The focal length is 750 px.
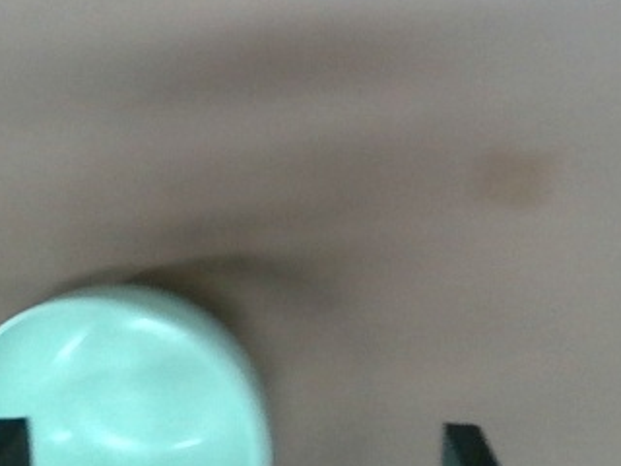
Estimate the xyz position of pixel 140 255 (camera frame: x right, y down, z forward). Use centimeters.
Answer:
(-8.0, 1.0, 35.1)

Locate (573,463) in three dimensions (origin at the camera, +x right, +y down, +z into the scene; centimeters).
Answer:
(12.5, 10.9, 37.1)

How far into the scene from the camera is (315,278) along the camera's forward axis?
347mm

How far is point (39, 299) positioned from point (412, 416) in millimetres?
189

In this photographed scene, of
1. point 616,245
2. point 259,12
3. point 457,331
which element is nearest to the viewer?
point 259,12

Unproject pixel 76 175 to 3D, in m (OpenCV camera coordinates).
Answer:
(-0.107, -0.026, 0.340)

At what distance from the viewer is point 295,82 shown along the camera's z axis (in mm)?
314

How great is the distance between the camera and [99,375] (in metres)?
0.343

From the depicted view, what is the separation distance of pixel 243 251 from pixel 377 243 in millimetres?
61

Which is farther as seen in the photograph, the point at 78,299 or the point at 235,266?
the point at 235,266

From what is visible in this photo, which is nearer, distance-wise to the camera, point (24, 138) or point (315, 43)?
point (315, 43)

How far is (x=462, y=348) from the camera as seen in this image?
35.4cm

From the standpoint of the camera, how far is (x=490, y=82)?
30.7 cm

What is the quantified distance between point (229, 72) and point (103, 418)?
166 millimetres

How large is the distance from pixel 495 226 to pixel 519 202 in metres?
0.014

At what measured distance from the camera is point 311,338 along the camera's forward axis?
359mm

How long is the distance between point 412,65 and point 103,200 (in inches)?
5.98

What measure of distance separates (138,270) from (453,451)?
240mm

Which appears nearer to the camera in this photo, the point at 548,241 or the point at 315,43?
the point at 315,43

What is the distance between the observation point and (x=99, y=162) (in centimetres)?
33.6

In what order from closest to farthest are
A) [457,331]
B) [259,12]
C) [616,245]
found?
1. [259,12]
2. [616,245]
3. [457,331]

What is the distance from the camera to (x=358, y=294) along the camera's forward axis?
1.142 feet

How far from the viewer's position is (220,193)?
13.23 inches
